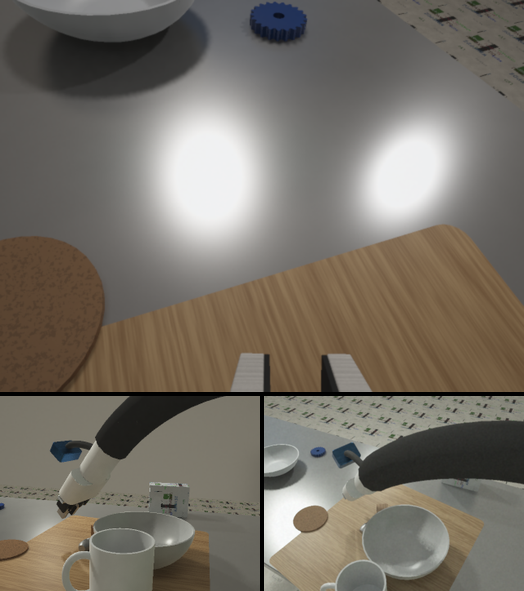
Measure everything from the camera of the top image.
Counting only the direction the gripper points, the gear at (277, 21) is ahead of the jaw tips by 247 millimeters.
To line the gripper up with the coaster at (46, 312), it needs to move 117 millimeters left.
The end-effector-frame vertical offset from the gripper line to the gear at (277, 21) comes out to 210 millimeters up.
